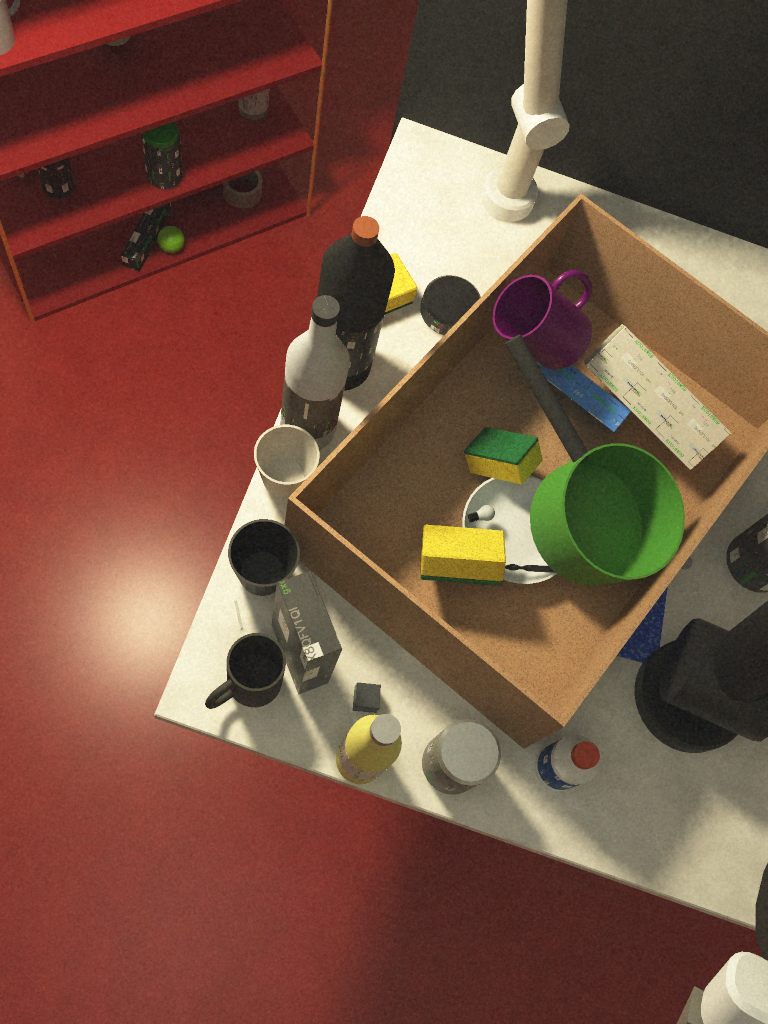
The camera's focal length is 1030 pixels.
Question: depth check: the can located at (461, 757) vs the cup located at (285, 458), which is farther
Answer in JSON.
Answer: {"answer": "cup"}

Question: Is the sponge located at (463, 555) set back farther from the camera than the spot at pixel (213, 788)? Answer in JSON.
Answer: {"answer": false}

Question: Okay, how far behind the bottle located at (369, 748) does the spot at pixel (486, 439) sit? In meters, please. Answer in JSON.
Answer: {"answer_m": 0.29}

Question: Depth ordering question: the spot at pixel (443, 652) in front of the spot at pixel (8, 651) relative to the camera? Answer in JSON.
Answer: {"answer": true}

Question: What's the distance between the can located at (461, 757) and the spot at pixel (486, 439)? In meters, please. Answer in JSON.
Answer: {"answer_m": 0.43}

